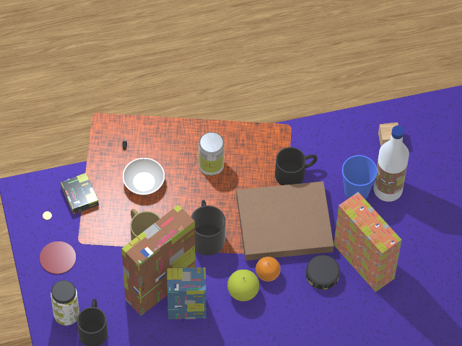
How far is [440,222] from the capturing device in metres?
5.251

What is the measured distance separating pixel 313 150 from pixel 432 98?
359mm

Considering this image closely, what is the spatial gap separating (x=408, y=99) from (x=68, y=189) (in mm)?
943

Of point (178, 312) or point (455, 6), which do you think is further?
point (455, 6)

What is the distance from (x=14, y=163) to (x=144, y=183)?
85.3 cm

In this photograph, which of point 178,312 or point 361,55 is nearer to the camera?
point 178,312

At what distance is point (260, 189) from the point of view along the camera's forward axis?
5.251 meters

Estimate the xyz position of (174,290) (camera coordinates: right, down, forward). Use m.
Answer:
(-0.139, 0.287, 4.965)

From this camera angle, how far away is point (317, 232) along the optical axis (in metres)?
5.193

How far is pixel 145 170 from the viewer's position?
208.90 inches

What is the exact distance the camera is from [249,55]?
20.443 ft

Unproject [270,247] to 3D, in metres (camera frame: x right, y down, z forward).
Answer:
(0.100, 0.190, 5.170)

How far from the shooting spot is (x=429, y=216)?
5.259 metres

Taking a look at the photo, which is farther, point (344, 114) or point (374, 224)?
point (344, 114)

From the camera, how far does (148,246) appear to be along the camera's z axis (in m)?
4.885

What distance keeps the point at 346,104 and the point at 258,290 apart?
1.190 m

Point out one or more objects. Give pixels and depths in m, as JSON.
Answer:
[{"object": "bottle", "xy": [391, 167], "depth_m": 5.122}]

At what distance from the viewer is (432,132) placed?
538.2cm
